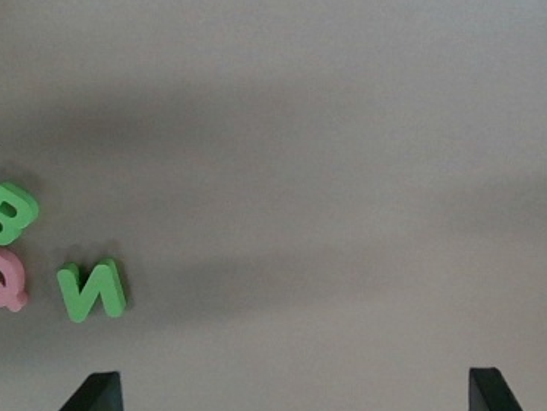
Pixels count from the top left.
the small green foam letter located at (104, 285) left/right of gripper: Left
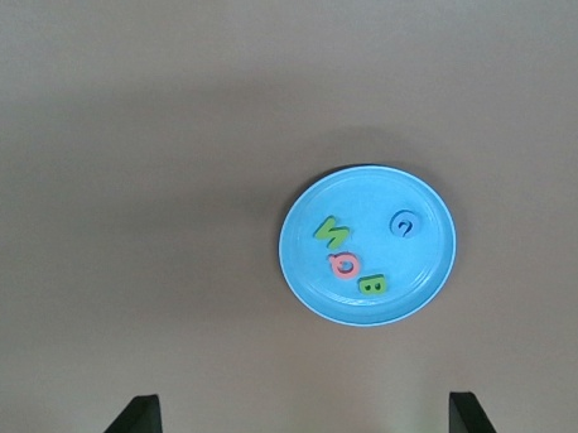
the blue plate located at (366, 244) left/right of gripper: Right
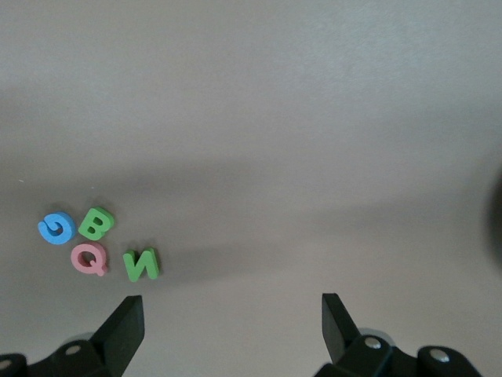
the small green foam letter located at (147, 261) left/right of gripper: Left
